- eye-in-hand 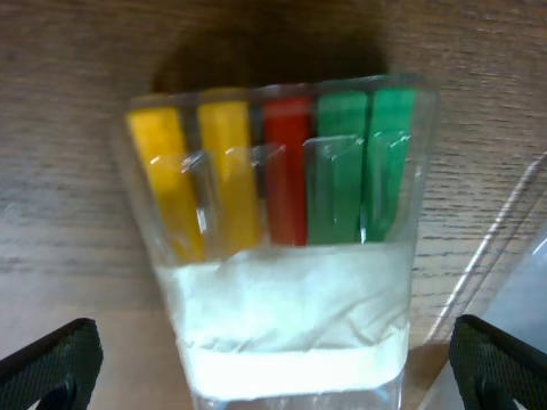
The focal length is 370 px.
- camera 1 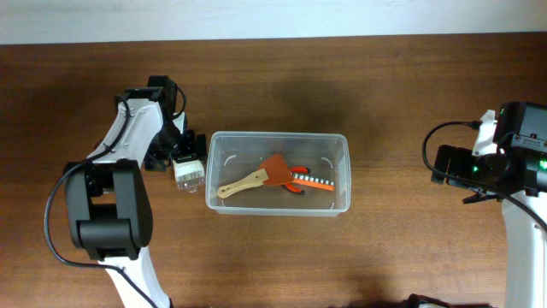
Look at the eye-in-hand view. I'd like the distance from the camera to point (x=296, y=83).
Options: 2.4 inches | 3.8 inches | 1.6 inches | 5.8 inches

3.8 inches

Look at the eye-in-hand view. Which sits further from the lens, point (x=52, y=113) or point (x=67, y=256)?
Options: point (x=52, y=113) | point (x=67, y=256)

point (x=67, y=256)

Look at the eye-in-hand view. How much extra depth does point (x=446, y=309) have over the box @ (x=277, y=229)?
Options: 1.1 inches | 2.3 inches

2.3 inches

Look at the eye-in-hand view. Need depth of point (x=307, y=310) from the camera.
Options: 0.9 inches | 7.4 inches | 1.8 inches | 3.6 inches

3.6 inches

